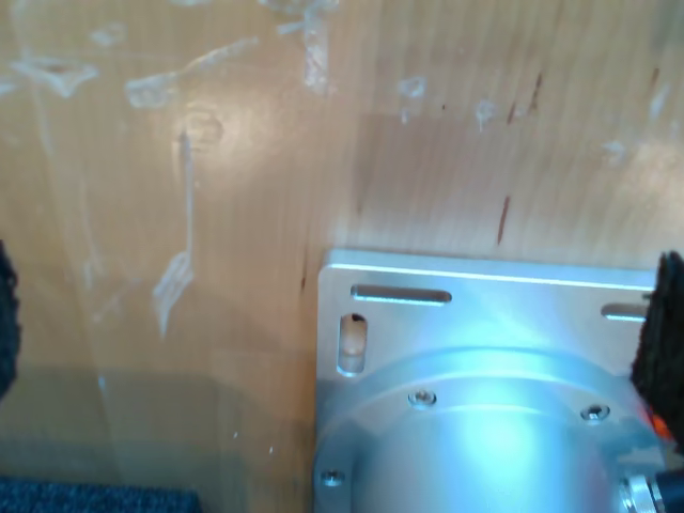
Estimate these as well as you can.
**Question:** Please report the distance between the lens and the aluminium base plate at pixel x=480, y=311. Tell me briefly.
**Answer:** About 20.9 centimetres from the camera.

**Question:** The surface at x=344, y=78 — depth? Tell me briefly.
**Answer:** 17.4 centimetres.

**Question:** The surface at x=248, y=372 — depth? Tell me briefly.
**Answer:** It's 24.4 centimetres away.

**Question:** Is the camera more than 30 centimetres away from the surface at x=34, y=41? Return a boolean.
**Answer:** False

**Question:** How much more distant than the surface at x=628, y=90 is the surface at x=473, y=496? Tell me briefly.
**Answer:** Around 2.8 centimetres, I think.

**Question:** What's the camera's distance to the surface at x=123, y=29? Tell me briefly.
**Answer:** Close to 17.0 centimetres.

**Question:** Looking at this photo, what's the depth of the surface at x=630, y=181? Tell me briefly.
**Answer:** Around 18.6 centimetres.

